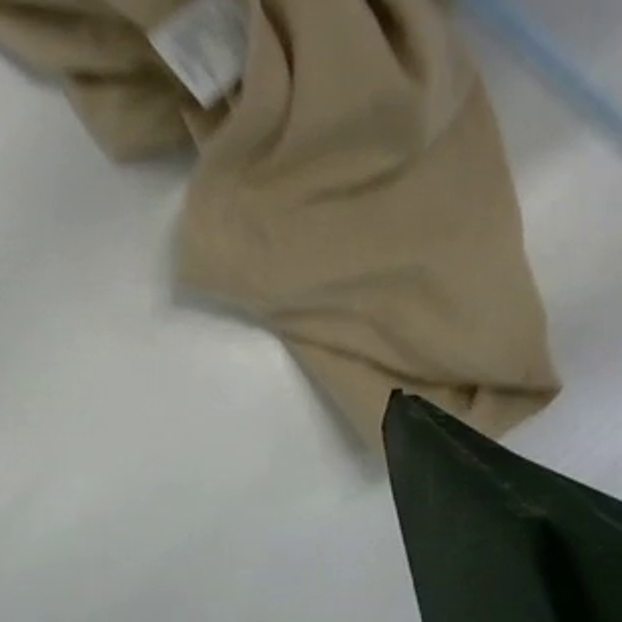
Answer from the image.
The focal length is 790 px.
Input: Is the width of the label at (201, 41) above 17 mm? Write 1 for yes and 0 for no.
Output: 1
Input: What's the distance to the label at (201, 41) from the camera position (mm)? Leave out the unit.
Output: 287
